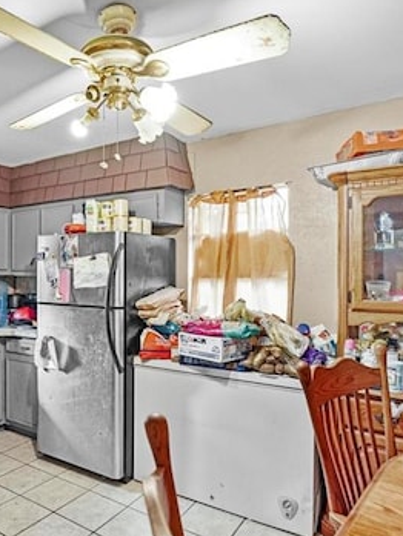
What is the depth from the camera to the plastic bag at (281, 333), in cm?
256.4
